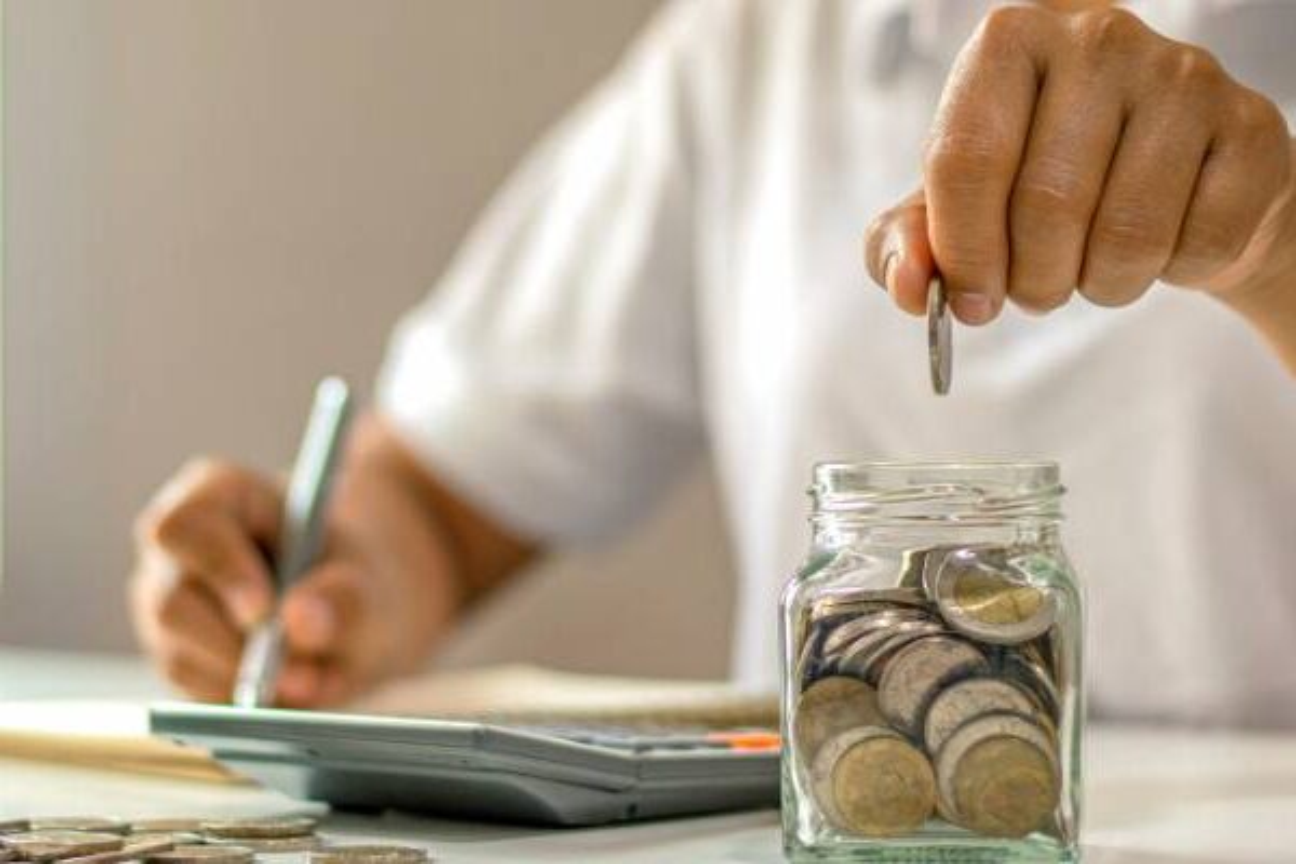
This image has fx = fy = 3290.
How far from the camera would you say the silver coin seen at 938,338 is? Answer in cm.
Close to 66.1 centimeters.

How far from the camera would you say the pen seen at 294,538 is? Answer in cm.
Close to 109.9 centimeters.

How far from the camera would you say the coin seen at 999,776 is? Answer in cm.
Close to 63.5 centimeters.

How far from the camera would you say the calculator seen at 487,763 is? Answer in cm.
Close to 69.0 centimeters.

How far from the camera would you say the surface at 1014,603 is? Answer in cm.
Close to 64.8 centimeters.

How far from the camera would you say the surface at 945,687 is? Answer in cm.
Close to 63.2 centimeters.

